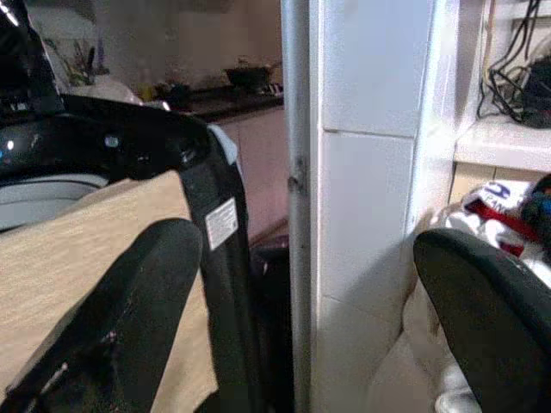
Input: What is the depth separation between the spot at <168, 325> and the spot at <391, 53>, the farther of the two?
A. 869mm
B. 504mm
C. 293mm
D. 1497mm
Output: C
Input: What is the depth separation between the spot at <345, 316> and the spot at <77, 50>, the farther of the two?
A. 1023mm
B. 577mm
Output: B
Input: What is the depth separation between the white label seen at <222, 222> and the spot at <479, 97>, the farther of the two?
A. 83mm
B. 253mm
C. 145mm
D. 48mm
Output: B
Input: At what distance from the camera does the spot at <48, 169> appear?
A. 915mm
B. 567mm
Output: B
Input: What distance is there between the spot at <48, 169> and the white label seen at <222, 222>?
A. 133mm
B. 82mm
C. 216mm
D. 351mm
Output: D
